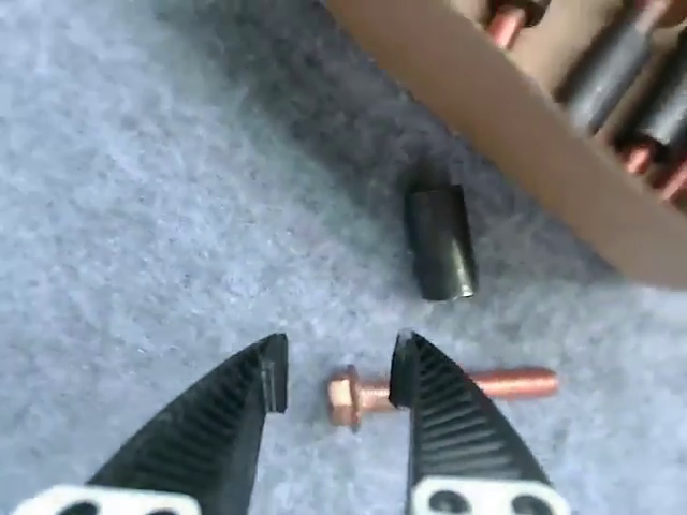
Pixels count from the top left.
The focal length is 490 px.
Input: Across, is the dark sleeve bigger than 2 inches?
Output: no
